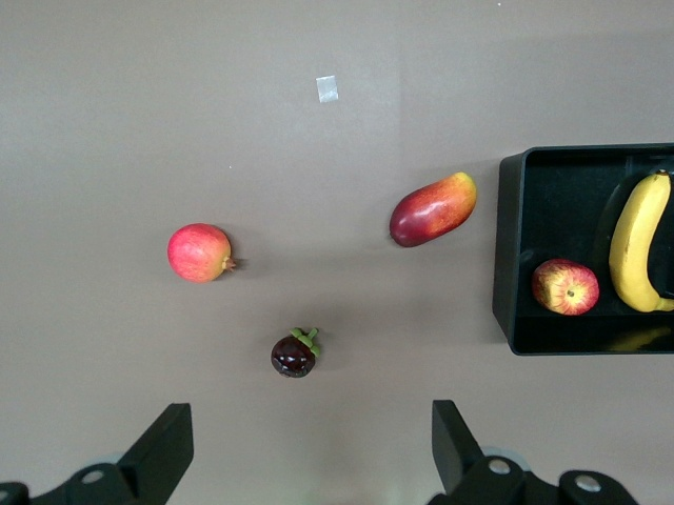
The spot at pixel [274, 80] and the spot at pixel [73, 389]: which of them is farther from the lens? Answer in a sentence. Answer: It would be the spot at pixel [73, 389].
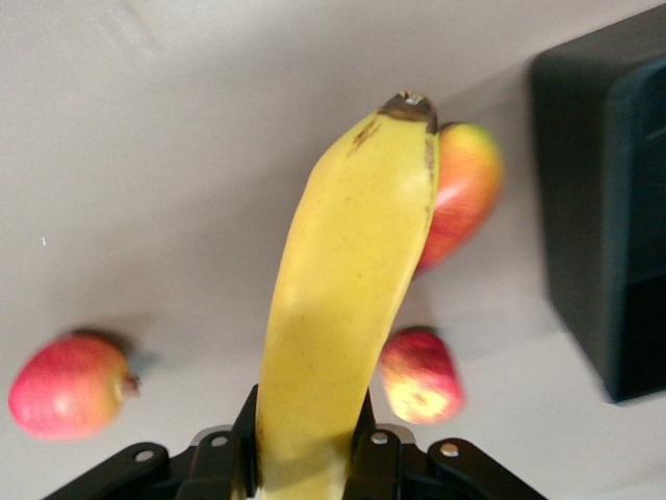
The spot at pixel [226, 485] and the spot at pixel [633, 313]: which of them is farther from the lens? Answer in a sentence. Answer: It would be the spot at pixel [633, 313].
